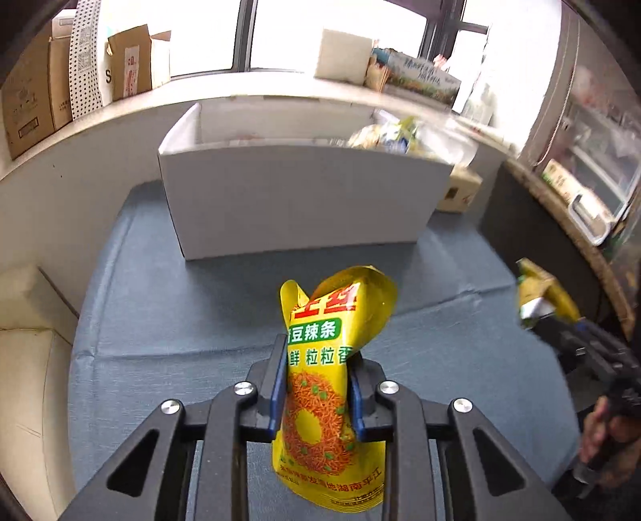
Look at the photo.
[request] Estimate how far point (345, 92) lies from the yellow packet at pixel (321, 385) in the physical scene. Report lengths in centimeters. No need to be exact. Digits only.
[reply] 51
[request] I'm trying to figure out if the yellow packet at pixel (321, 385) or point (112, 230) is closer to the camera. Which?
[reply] yellow packet at pixel (321, 385)
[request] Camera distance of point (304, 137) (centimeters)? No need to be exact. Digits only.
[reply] 35
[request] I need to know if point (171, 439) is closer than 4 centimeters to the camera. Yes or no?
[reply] No.
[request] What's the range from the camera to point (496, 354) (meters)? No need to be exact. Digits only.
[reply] 0.21
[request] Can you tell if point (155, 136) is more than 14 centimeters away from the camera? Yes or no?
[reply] Yes.
